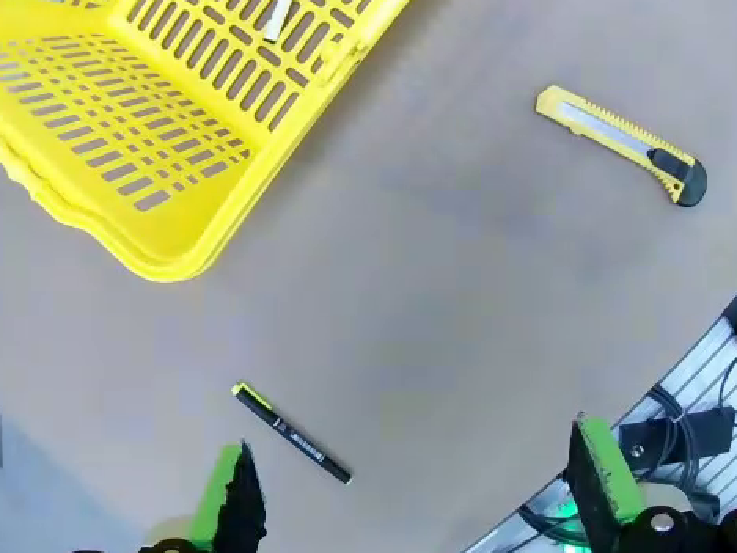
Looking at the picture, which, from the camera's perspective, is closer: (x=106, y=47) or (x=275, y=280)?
(x=106, y=47)

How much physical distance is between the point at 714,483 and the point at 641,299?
0.389 m

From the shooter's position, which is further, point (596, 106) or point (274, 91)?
point (274, 91)

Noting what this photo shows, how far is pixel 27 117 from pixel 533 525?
25.88 inches

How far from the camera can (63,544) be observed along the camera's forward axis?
185.9 cm

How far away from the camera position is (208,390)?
0.487 meters

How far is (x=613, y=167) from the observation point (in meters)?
0.384

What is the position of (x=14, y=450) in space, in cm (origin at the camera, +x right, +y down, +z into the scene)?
(-130.8, 64.4, 175.0)

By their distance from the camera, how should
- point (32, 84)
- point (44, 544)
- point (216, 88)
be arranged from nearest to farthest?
point (32, 84) → point (216, 88) → point (44, 544)

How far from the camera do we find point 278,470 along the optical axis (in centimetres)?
50.2

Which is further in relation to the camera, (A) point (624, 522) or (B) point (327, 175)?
(B) point (327, 175)

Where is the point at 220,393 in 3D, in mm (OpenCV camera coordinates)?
(-131, 104, 486)

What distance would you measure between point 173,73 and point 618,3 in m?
0.335

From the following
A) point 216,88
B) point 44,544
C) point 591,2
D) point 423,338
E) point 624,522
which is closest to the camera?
point 624,522

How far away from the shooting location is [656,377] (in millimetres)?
425

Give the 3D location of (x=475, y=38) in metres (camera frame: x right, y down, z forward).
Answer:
(0.075, -0.167, 0.371)

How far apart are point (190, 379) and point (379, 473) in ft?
0.616

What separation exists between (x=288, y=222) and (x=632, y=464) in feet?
1.568

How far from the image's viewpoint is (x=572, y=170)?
1.276 ft

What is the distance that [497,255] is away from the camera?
41.5cm

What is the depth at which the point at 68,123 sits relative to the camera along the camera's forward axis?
28.0 centimetres

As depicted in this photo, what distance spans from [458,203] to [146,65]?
0.258 m

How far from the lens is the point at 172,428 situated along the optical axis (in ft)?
1.661
